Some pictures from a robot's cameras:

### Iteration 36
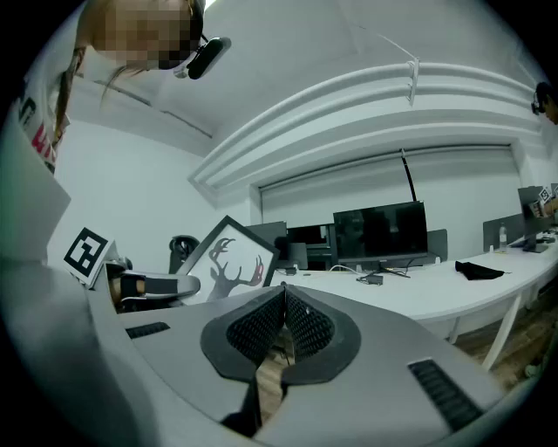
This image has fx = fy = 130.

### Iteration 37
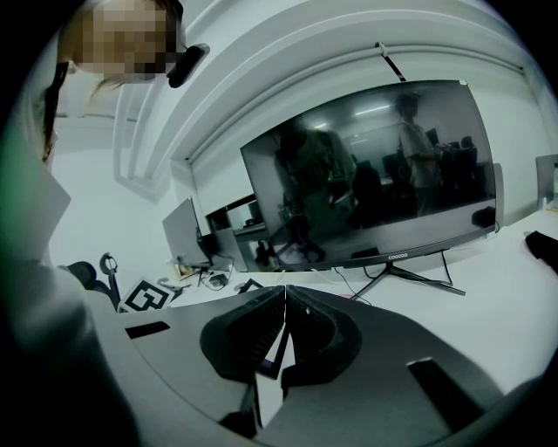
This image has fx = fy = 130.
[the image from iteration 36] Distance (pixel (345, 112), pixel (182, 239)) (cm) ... 162
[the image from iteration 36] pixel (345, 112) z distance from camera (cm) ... 92
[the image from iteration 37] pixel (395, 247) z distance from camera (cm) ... 23
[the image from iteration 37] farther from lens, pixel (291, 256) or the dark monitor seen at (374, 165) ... pixel (291, 256)
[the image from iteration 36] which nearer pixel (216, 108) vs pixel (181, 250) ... pixel (181, 250)
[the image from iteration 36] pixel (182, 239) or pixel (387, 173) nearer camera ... pixel (182, 239)
